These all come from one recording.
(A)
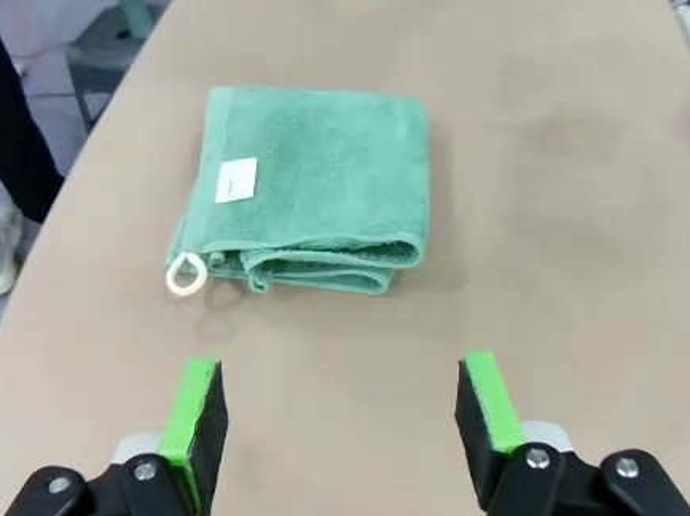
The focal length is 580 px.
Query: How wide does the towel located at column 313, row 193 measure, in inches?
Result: That'd be about 6.9 inches.
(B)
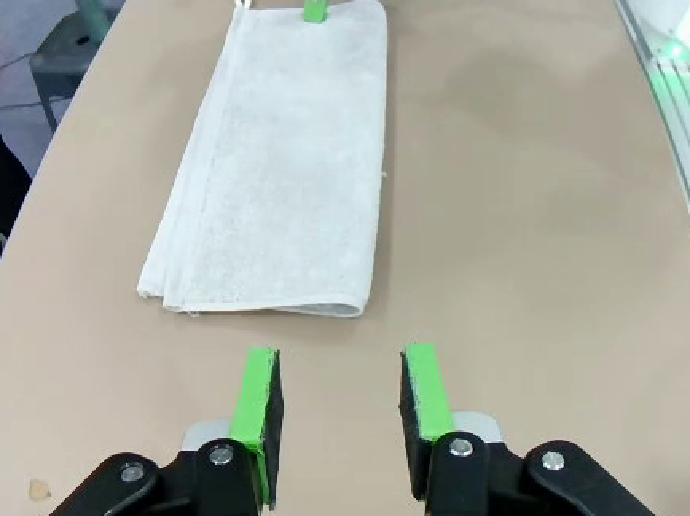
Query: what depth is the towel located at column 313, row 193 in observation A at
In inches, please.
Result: Roughly 16.1 inches from the viewpoint.
